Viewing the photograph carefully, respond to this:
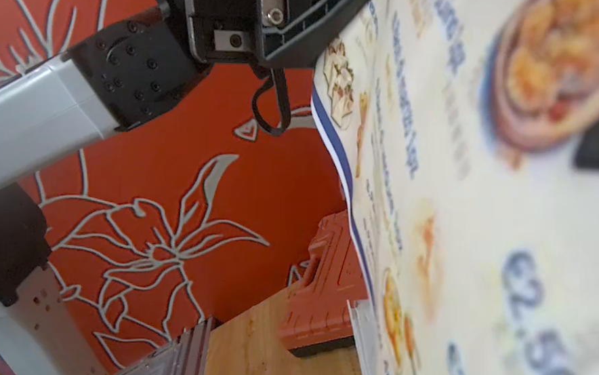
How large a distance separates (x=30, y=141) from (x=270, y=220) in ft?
1.647

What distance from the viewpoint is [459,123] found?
0.217 ft

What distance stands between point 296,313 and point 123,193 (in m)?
0.355

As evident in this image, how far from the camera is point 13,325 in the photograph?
1.515 feet

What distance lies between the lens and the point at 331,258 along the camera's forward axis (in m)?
0.727

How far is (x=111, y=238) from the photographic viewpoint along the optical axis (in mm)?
849

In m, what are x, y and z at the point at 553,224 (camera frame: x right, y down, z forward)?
(0.029, 0.004, 0.047)

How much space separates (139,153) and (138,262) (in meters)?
0.187

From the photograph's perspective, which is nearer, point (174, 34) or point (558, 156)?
point (558, 156)

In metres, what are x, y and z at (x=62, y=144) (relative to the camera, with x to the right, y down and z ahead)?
(-0.168, -0.027, 0.381)

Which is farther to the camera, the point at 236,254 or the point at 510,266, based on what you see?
the point at 236,254

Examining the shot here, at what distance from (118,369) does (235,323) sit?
26.7 centimetres

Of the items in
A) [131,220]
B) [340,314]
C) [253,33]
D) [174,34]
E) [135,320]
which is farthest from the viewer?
[135,320]

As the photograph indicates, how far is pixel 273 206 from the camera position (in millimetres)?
846

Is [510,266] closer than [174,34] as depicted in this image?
Yes

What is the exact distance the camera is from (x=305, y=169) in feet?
2.713

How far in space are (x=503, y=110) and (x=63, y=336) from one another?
530mm

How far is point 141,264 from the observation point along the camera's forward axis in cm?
86.9

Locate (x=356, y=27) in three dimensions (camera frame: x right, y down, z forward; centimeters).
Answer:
(2.6, -6.2, 19.5)

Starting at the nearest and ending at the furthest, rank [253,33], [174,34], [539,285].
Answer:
[539,285], [253,33], [174,34]

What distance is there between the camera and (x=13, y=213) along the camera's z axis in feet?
1.464

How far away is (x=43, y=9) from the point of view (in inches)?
28.35

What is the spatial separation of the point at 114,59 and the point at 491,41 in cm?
32.9
